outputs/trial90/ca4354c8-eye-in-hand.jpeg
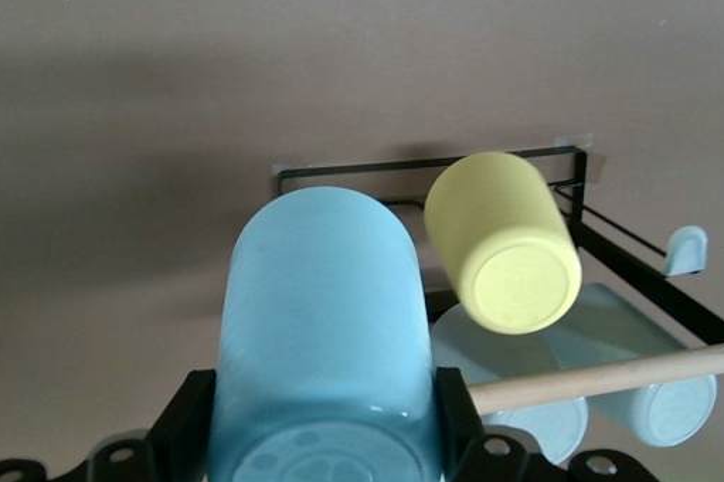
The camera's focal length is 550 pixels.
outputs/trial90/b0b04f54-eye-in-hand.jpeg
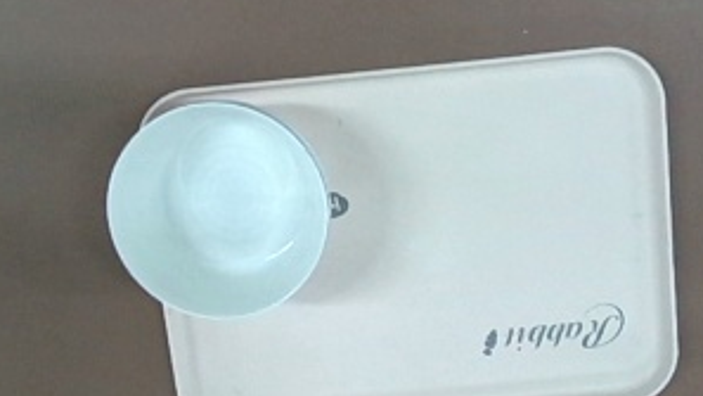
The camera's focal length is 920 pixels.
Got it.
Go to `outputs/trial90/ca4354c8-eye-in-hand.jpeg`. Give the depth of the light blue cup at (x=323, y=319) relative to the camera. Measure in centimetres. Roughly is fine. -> The z-distance from the camera to the light blue cup at (x=323, y=319) is 14 centimeters.
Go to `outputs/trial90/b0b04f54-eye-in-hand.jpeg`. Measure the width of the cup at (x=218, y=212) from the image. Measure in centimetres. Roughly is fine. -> Side to side, the width of the cup at (x=218, y=212) is about 12 centimeters.
